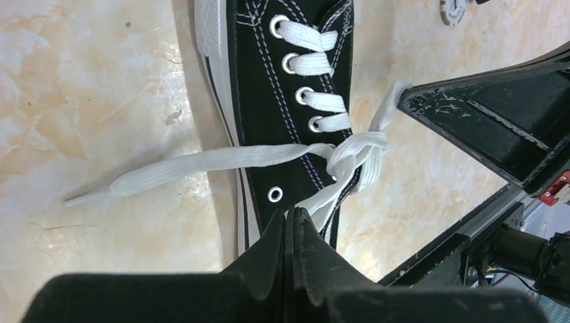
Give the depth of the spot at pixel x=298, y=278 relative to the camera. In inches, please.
Approximately 3 in.
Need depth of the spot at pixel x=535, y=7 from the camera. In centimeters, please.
Approximately 43 cm.
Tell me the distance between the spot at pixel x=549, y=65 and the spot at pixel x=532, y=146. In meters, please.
Approximately 0.04 m.
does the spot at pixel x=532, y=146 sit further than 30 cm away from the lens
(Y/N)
N.
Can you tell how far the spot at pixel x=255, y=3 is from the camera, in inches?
Approximately 6 in.
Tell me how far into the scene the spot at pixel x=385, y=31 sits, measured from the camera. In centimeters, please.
Approximately 26 cm.
